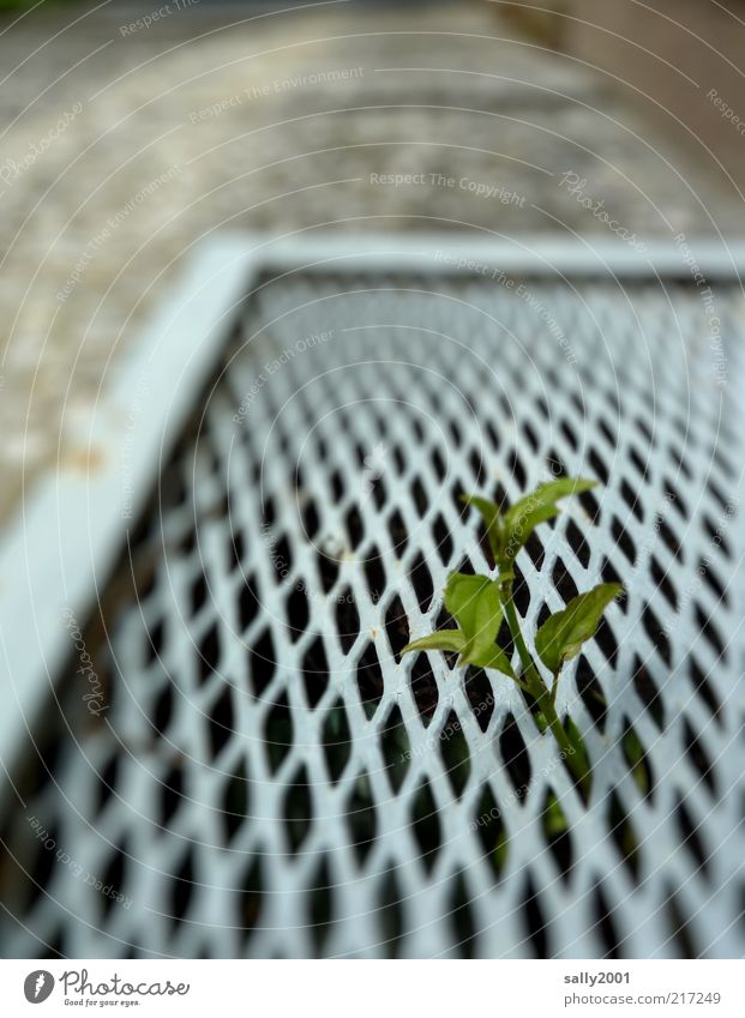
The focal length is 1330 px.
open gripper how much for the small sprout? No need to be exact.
4 cm
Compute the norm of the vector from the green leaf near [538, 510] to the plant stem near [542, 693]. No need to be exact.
4 cm
